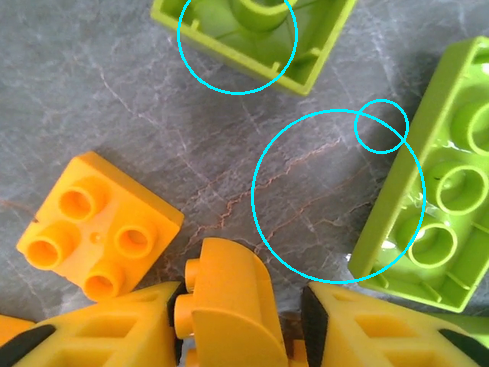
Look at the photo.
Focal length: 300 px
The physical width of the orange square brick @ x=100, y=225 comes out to 31 millimeters.
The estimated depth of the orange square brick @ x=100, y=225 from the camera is 77 millimeters.
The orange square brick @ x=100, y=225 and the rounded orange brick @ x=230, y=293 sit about 38 millimeters from each other.
